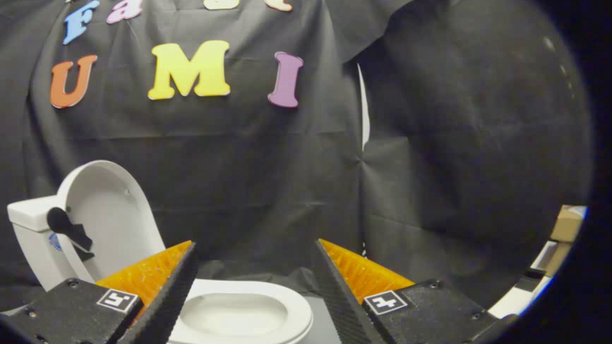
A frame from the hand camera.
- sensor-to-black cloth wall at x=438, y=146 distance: 619 mm.
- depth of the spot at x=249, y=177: 1056 mm.
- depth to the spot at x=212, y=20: 880 mm.
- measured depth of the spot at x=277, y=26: 992 mm.
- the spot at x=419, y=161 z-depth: 708 mm.
